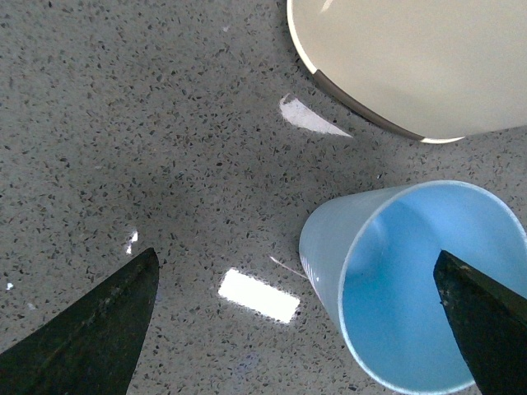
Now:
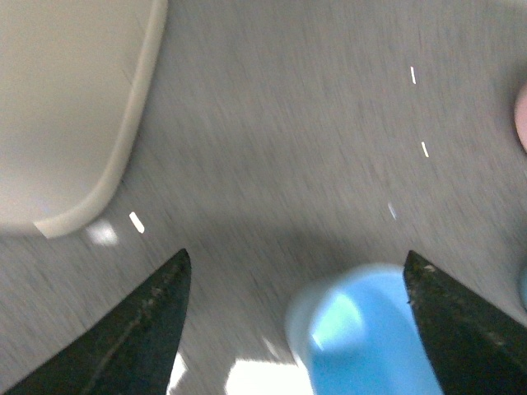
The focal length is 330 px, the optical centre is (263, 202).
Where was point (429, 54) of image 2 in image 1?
out of view
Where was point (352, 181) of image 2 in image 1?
out of view
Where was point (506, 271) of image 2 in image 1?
out of view
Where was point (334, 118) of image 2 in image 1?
out of view
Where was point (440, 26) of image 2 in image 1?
out of view
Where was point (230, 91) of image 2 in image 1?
out of view
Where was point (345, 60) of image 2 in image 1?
out of view
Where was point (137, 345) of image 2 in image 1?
on the gripper
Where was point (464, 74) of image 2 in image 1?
out of view
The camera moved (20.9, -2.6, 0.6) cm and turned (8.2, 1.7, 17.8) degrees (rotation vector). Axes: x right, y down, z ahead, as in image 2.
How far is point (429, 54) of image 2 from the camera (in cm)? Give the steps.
In image 1: out of view, so can't triangulate
Depth by eye ≈ 29.0 cm
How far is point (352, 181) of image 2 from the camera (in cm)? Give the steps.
In image 1: out of view, so can't triangulate
Depth by eye ≈ 25.1 cm
